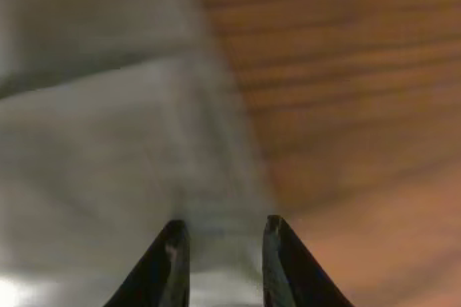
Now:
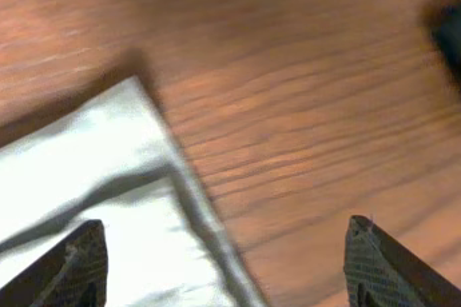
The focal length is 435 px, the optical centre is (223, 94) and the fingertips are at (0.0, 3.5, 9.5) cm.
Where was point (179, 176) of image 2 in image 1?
[193, 59]
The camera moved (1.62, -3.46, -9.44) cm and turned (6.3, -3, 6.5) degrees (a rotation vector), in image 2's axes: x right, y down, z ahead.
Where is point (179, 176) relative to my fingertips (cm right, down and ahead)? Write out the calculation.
Same point in image 1: (193, 59)
Lens distortion: small
Without the rotation = (193, 59) rotated by (-6.3, 3, -6.5) degrees = (215, 109)
Shift in y = 109 − 176 = -67 px
Pixels from centre = 109 − 94 = 15 px
Depth = (focal length × move down − pixels from centre × move ahead) / shift = (435 × (-3.46) − 15 × (-9.44)) / (-67) = (-1505.1 − (-141.6)) / (-67) = -1363.5 / (-67) = 20.4 cm
Right of the camera = (x − centre x) × depth / focal length = (179 − 223) × 20.4 / 435 = -2.1 cm
Down from the camera = (y − centre y) × depth / focal length = (176 − 94) × 20.4 / 435 = 3.8 cm
Offset = (right, down, depth) − fingertips = (-2.1, 3.8, 20.4) − (0.0, 3.5, 9.5) = (-2.1, 0.3, 10.9) cm
Is that point where the fingertips would close? no
